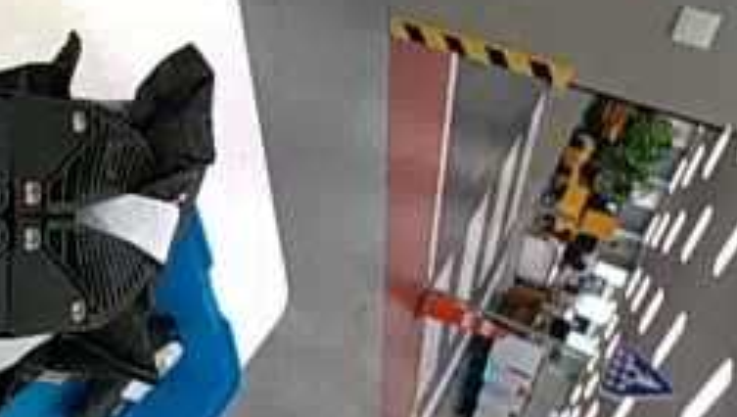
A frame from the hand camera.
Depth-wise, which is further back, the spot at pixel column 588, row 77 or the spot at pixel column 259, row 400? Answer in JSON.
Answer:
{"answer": "spot at pixel column 259, row 400"}
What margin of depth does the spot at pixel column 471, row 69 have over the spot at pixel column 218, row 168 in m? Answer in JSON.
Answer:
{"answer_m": 3.51}
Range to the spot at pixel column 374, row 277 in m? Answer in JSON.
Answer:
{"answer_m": 3.97}
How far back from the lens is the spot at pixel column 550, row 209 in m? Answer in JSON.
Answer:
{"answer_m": 9.89}
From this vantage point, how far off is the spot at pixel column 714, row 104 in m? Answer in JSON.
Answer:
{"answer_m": 2.31}
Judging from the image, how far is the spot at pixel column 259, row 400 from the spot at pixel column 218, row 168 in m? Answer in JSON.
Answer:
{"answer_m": 2.63}
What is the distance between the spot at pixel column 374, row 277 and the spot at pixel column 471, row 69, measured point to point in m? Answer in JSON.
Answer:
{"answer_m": 1.49}
